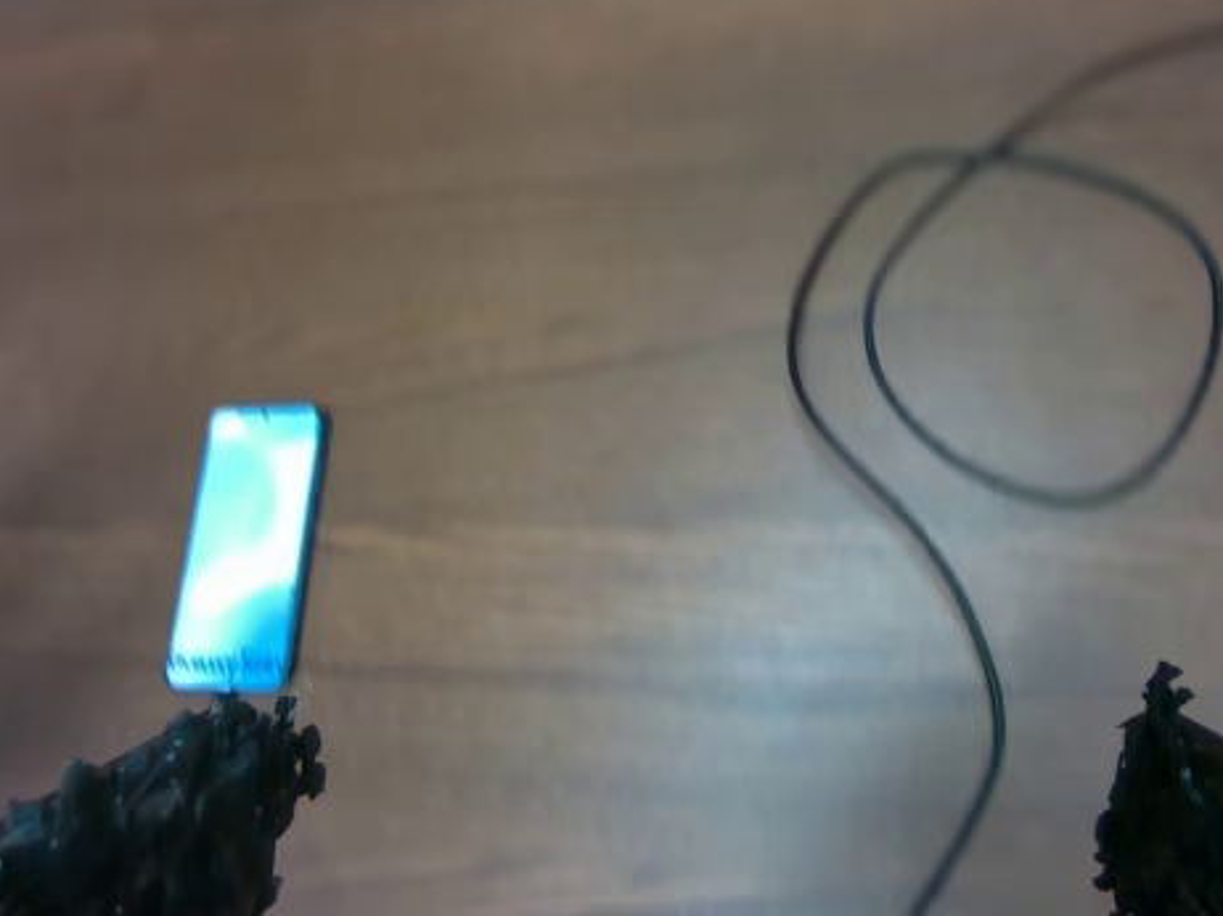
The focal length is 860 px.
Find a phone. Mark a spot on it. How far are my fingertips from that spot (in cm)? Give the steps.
Where the fingertips would meet: pixel (708, 751), depth ~ 9.5 cm
Phone: pixel (260, 469), depth ~ 48.9 cm
Forward = object depth - fingertip depth = 48.9 - 9.5 = 39.4 cm
Right of the fingertips ~ -25.7 cm
Down from the fingertips ~ -1.5 cm
Distance = sqrt(forward**2 + right**2 + down**2) = sqrt(39.4**2 + (-25.7)**2 + (-1.5)**2) = 47.1 cm
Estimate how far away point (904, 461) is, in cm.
43.2
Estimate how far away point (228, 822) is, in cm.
8.3
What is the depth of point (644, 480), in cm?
45.4
